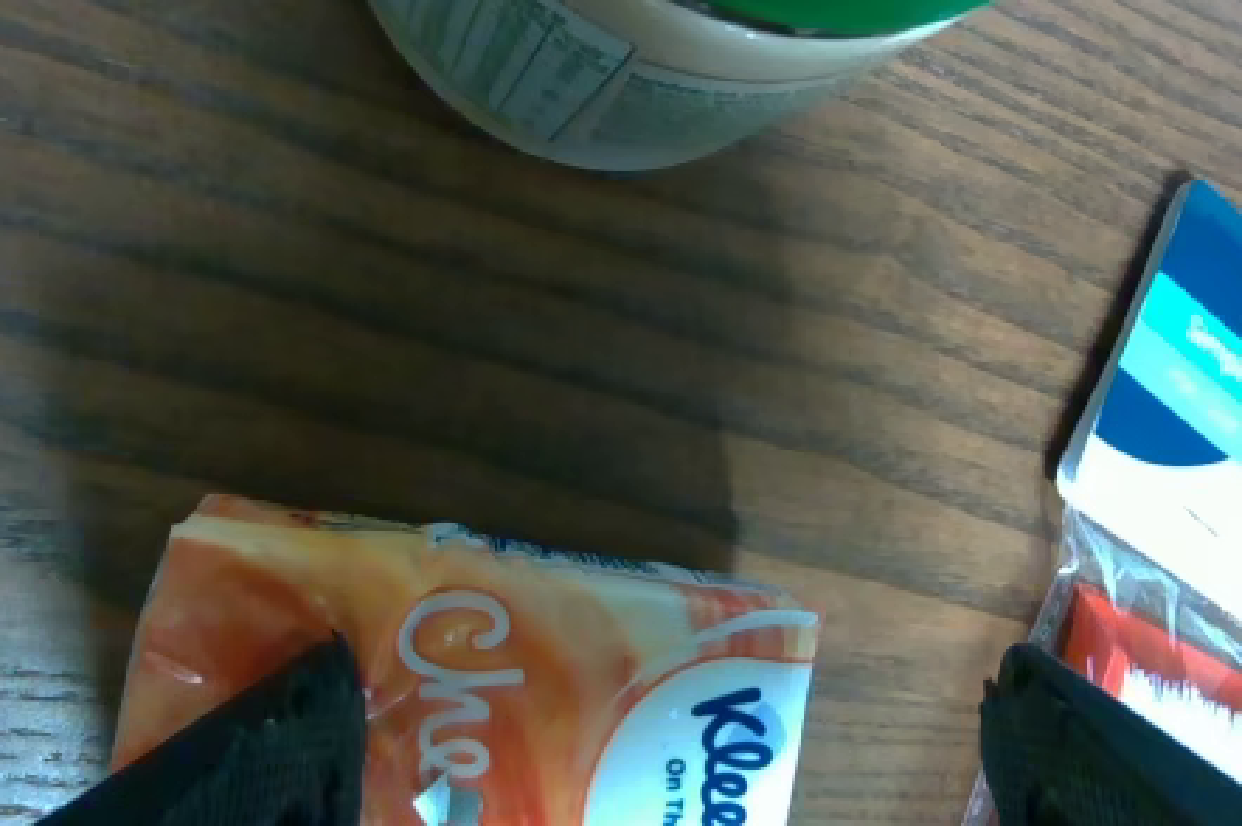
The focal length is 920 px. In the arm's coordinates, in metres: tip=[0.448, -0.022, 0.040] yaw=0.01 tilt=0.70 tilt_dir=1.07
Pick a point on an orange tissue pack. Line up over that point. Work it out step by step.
Orange tissue pack: at (571, 709)
Where the gripper would land: (647, 685)
Offset right in the image ≈ -0.008 m
Offset up in the image ≈ -0.003 m
Image right, in the arm's axes = (cos(yaw), sin(yaw)) = (cos(0.01), sin(0.01)) = (1.000, 0.010)
Image up, in the arm's axes = (-sin(yaw), cos(yaw)) = (-0.010, 1.000)
Move = offset right × image right + offset up × image up = -0.008 × (1.000, 0.010) + (-0.003) × (-0.010, 1.000) = (-0.008, -0.003) m
Target = tip + move = (0.448, -0.022) + (-0.008, -0.003) = (0.440, -0.025) m
Length of the move = √((-0.008)² + (-0.003)²) = 0.009 m
Lined up before moving (within 0.02 m)? 0.009 < 0.02, so yes
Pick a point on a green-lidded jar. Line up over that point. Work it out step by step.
Green-lidded jar: at (613, 7)
Where the gripper would land: (647, 685)
Offset right in the image ≈ -0.015 m
Offset up in the image ≈ 0.059 m
Image right, in the arm's axes = (cos(yaw), sin(yaw)) = (cos(0.01), sin(0.01)) = (1.000, 0.010)
Image up, in the arm's axes = (-sin(yaw), cos(yaw)) = (-0.010, 1.000)
Move = offset right × image right + offset up × image up = -0.015 × (1.000, 0.010) + 0.059 × (-0.010, 1.000) = (-0.016, 0.059) m
Target = tip + move = (0.448, -0.022) + (-0.016, 0.059) = (0.432, 0.037) m
Length of the move = √((-0.016)² + 0.059²) = 0.061 m
Lined up before moving (within 0.02 m)? 0.061 ≥ 0.02, so no
